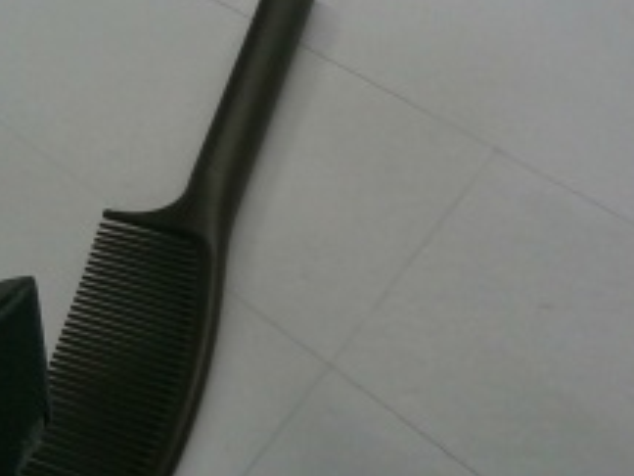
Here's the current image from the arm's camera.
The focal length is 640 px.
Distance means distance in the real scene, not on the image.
[request] how far away is pixel [230, 336] from pixel [45, 459]
A rough figure will do.
[reply] around 7 cm
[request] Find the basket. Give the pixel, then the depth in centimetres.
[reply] basket not found
[request] How far are pixel [271, 377] and the comb at pixel [165, 342] from each other? A rough figure will do.
[reply] around 3 cm
[request] am i right that pixel [456, 312] is further from camera than pixel [171, 148]
Return a boolean.
[reply] false
